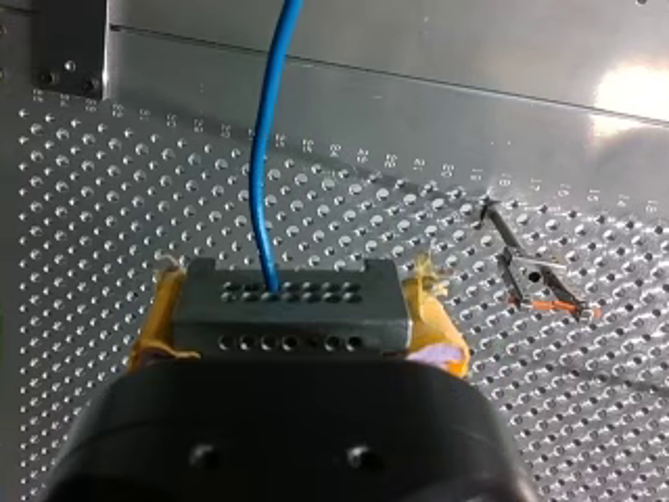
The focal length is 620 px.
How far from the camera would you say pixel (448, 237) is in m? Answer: 0.463
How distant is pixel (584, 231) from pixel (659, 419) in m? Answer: 0.168
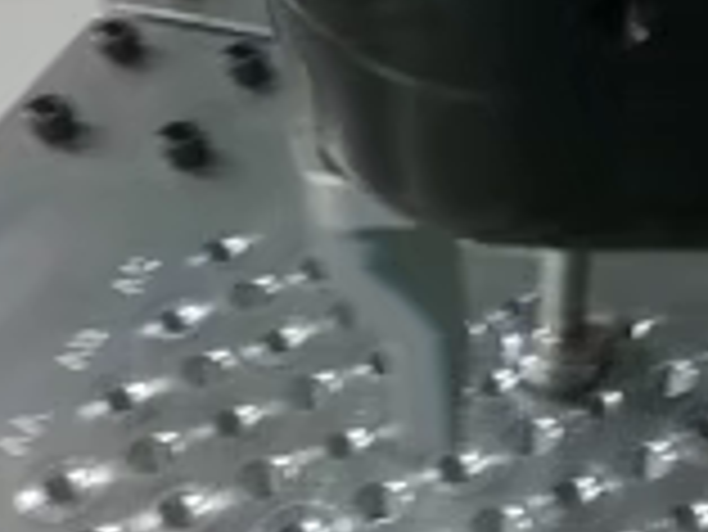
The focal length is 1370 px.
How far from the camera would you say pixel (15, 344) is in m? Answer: 0.260
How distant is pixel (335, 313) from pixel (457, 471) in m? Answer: 0.045
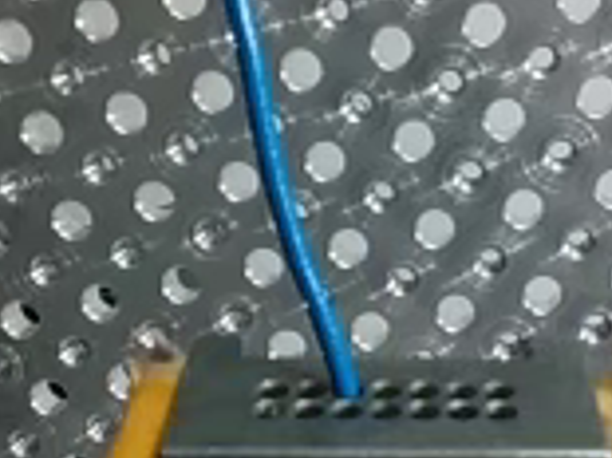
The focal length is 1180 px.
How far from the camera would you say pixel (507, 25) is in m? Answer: 0.250
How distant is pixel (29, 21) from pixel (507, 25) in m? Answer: 0.103
